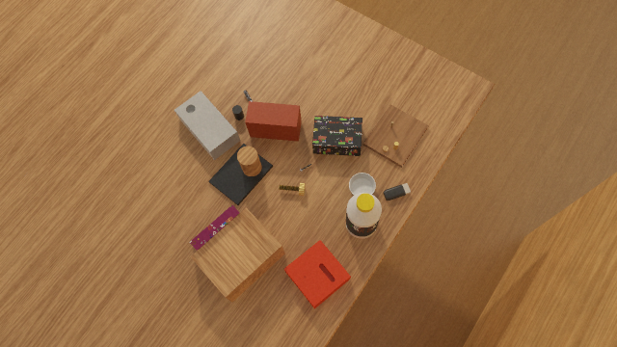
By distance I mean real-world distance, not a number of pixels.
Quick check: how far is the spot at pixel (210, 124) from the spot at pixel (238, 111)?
0.064 m
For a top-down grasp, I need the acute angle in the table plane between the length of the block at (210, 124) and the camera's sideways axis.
50°
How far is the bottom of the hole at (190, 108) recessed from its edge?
0.010 m
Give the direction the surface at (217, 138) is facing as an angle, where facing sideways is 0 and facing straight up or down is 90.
89°
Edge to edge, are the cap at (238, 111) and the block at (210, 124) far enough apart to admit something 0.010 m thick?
yes
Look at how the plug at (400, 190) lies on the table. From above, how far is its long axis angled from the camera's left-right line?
19°
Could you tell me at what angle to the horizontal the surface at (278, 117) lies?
0°
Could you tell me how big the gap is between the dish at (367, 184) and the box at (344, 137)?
0.042 m
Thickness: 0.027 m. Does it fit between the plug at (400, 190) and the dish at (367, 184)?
no
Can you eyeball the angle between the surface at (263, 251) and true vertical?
90°
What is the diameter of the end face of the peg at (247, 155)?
0.039 m
